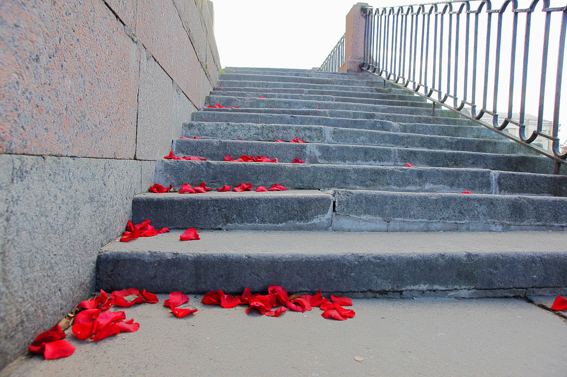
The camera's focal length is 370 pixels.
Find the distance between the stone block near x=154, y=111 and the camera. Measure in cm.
About 186 cm.
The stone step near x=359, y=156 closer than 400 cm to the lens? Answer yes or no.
Yes.
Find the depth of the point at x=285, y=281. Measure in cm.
About 139 cm.
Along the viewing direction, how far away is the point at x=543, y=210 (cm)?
About 188 cm.
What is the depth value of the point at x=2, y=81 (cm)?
About 97 cm.
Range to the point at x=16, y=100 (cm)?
About 100 cm.
